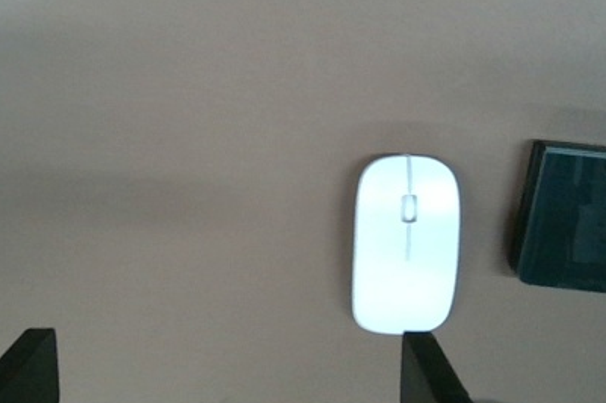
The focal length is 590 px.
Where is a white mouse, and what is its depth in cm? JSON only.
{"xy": [407, 199], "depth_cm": 31.8}
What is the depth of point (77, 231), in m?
0.359
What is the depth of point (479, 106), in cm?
32.6
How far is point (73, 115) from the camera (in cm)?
34.1
